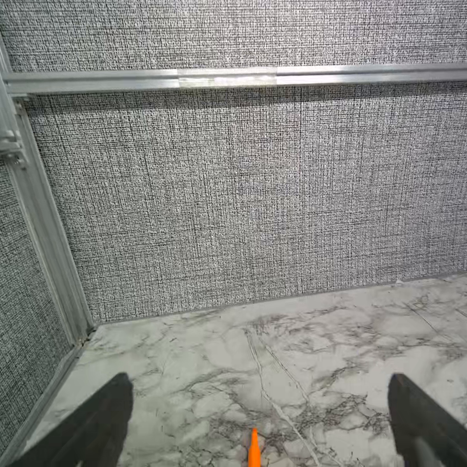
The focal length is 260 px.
The orange pen at pixel <254, 448>: how far in front of the fingers, along the direction the hand points? -> Something like 12.6 cm.
To aim straight at the orange pen at pixel <254, 448>, how far up or down in the gripper's frame should the gripper travel? -> Go 29.7 cm down.
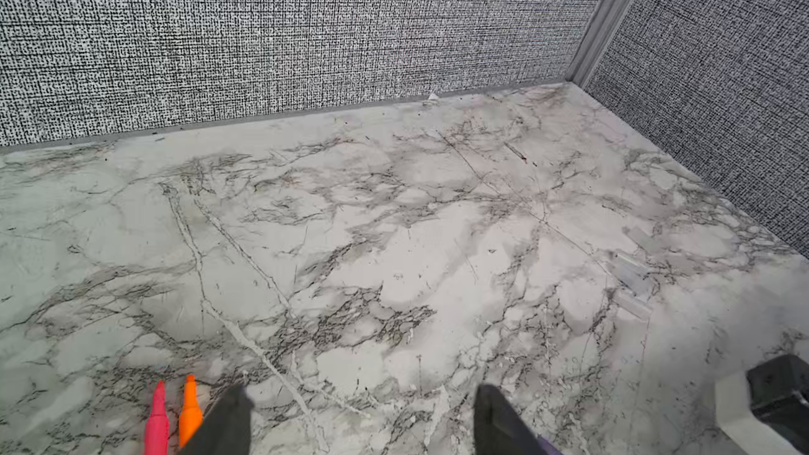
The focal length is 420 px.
The pink pen at pixel <156, 440>: how far in front of the fingers, along the direction the hand points? -> Something like 10.7 cm.
To aim straight at the pink pen at pixel <156, 440>, how far up or down in the gripper's frame should the gripper travel? -> Go 18.7 cm down.
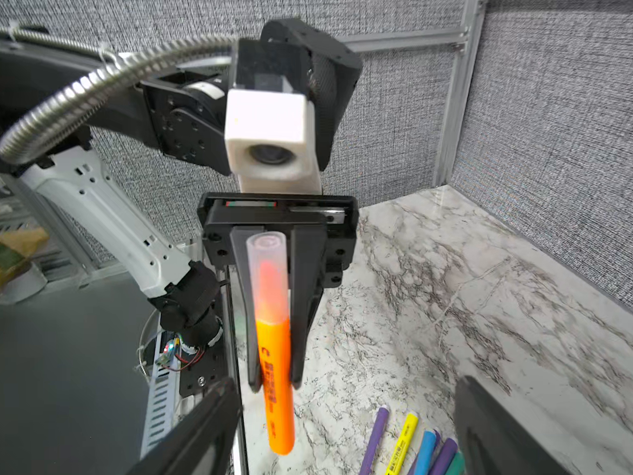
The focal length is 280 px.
The orange pen: how far in front of the fingers, along the direction the hand points? -> Something like 2.8 cm.
